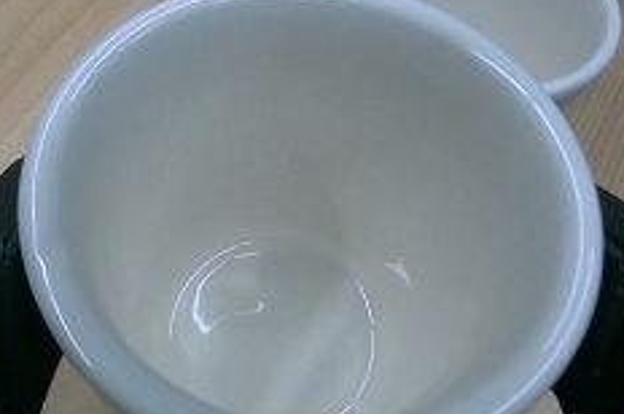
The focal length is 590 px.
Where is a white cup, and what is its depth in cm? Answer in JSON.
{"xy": [310, 213], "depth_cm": 12.0}
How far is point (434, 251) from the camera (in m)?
0.101
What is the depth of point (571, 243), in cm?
7.7
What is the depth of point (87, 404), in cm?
14.8
